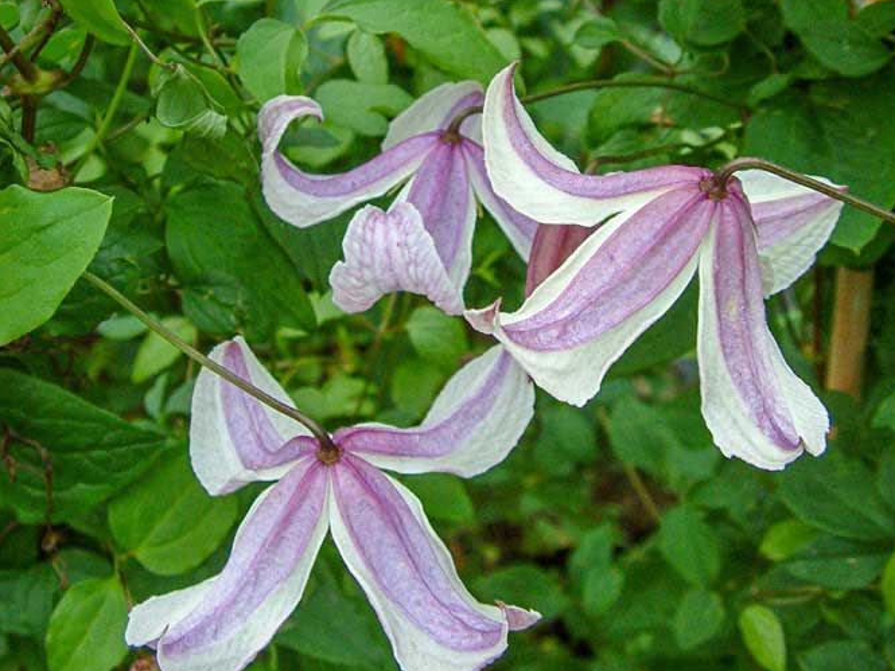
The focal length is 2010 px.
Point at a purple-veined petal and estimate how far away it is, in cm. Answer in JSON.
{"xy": [747, 354], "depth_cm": 43.7}
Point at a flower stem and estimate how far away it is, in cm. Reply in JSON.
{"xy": [214, 366], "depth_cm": 46.3}
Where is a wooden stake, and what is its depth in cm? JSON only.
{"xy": [862, 281], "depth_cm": 60.5}
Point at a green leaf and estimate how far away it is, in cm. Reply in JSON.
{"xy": [7, 264], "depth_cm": 44.0}
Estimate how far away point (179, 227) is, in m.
0.537
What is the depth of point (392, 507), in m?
0.458
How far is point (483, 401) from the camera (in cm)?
46.6
